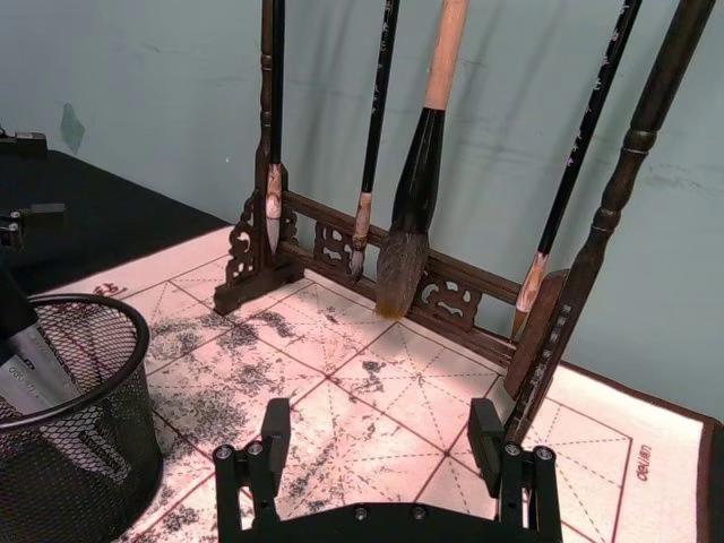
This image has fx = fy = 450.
Measured point to point, the spot at pixel [351, 62] and the pen holder at [71, 454] are 36.9cm apart.
The photo places the pen holder at [71, 454] at a depth of 18.7cm.
The spot at pixel [424, 148] and the spot at pixel [343, 345] differ in depth, and the closer of them is the spot at pixel [424, 148].
The distance from the camera to the spot at pixel [256, 28] is 45.2cm.
In camera coordinates, the spot at pixel [385, 296] has a depth of 30.2cm.
The estimated depth of the spot at pixel [351, 62] from the camera is 41.0cm.
